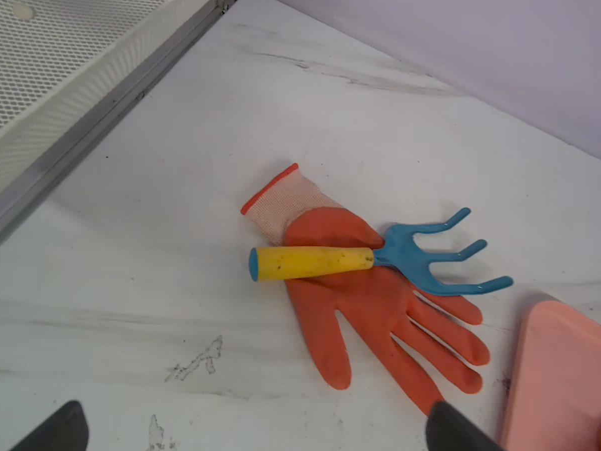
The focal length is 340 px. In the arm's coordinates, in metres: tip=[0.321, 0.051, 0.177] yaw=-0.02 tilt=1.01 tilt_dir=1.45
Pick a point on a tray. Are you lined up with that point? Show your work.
Tray: pixel (600, 367)
Where the gripper would land if lowered vertically: (227, 435)
Offset right in the picture ≈ 0.311 m
Offset up in the picture ≈ 0.045 m
Picture right, in the arm's axes = (cos(yaw), sin(yaw)) = (cos(-0.02), sin(-0.02)) = (1.000, -0.020)
Picture up, in the arm's axes = (-sin(yaw), cos(yaw)) = (0.020, 1.000)
Move = offset right × picture right + offset up × picture up = 0.311 × (1.000, -0.020) + 0.045 × (0.020, 1.000) = (0.312, 0.039) m
Goal = tip + move = (0.321, 0.051) + (0.312, 0.039) = (0.633, 0.090) m
Length of the move = √(0.312² + 0.039²) = 0.314 m
Lined up (within 0.02 m)? 0.314 ≥ 0.02, so no
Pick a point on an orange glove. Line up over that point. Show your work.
Orange glove: pixel (372, 310)
Where the gripper would land if lowered vertically: (227, 435)
Offset right in the picture ≈ 0.107 m
Offset up in the picture ≈ 0.078 m
Picture right, in the arm's axes = (cos(yaw), sin(yaw)) = (cos(-0.02), sin(-0.02)) = (1.000, -0.020)
Picture up, in the arm's axes = (-sin(yaw), cos(yaw)) = (0.020, 1.000)
Move = offset right × picture right + offset up × picture up = 0.107 × (1.000, -0.020) + 0.078 × (0.020, 1.000) = (0.109, 0.076) m
Goal = tip + move = (0.321, 0.051) + (0.109, 0.076) = (0.430, 0.127) m
Length of the move = √(0.109² + 0.076²) = 0.133 m
Lined up to begin with (within 0.02 m)? 0.133 ≥ 0.02, so no
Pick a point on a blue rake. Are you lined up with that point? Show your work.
Blue rake: pixel (315, 263)
Where the gripper would land if lowered vertically: (227, 435)
Offset right in the picture ≈ 0.061 m
Offset up in the picture ≈ 0.109 m
Picture right, in the arm's axes = (cos(yaw), sin(yaw)) = (cos(-0.02), sin(-0.02)) = (1.000, -0.020)
Picture up, in the arm's axes = (-sin(yaw), cos(yaw)) = (0.020, 1.000)
Move = offset right × picture right + offset up × picture up = 0.061 × (1.000, -0.020) + 0.109 × (0.020, 1.000) = (0.063, 0.108) m
Goal = tip + move = (0.321, 0.051) + (0.063, 0.108) = (0.384, 0.159) m
Length of the move = √(0.063² + 0.108²) = 0.125 m
Lined up (within 0.02 m)? 0.125 ≥ 0.02, so no
